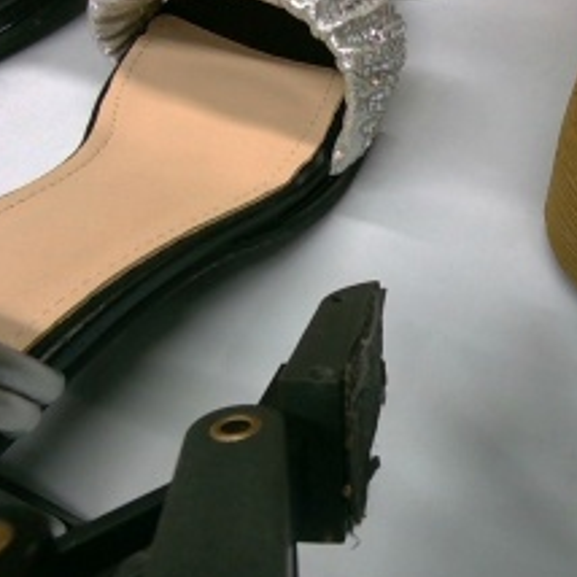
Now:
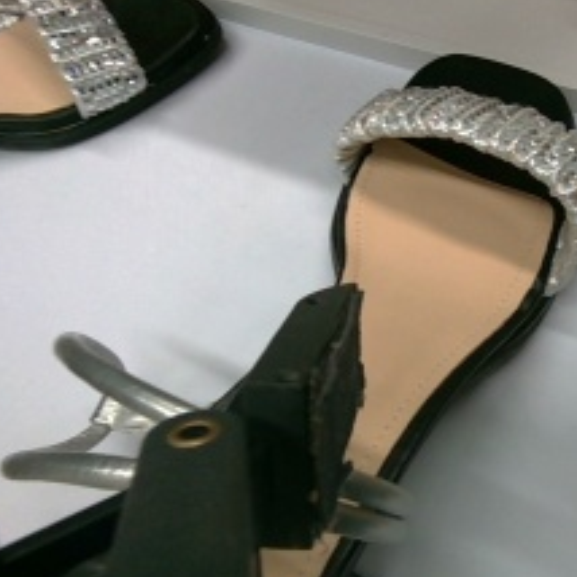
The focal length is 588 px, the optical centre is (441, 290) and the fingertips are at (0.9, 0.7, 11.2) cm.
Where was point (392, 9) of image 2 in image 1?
out of view
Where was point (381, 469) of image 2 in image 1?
[34, 345]
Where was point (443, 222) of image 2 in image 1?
[218, 99]
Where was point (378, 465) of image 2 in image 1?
[30, 340]
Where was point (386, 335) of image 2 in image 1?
[108, 209]
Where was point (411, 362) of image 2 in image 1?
[126, 233]
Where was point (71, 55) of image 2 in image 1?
out of view
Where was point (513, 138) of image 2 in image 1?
out of view
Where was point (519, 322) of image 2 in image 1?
[289, 197]
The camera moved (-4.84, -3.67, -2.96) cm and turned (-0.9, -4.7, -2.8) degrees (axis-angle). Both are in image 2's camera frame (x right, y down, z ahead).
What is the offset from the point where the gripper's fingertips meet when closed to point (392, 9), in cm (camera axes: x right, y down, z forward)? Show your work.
Same point in image 1: out of view, so can't triangulate
Depth ≈ 27.6 cm
Right of the camera = (x - centre x) × depth / focal length = (392 - 441) × 27.6 / 588 = -2.3 cm
Down from the camera = (y - centre y) × depth / focal length = (9 - 290) × 27.6 / 588 = -13.2 cm
Offset = (right, down, depth) - fingertips = (-2.3, -13.2, 27.6) - (0.9, 0.7, 11.2) = (-3.2, -13.9, 16.4) cm
Is that point where the fingertips would close? no
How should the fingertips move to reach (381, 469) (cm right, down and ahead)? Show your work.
Same point in image 1: (34, 345)
Lens distortion: small
With the camera's turn undone = (34, 345) rotated by (0.9, 4.7, 2.8) degrees = (100, 315)
Parallax in x = 100 - 381 = -281 px
Pixels from centre = 100 - 441 = -341 px
Depth = (focal length × move right - pixels from centre × move ahead) / parallax = (588 × (-4.84) - (-341) × (-2.96)) / (-281) = (-2845.92 - 1009.36) / (-281) = -3855.28 / (-281) = 13.7 cm
Right of the camera = (x - centre x) × depth / focal length = (381 - 441) × 13.7 / 588 = -1.4 cm
Down from the camera = (y - centre y) × depth / focal length = (469 - 290) × 13.7 / 588 = 4.2 cm
Offset = (right, down, depth) - fingertips = (-1.4, 4.2, 13.7) - (0.9, 0.7, 11.2) = (-2.3, 3.5, 2.5) cm
Is that point where the fingertips would close? no
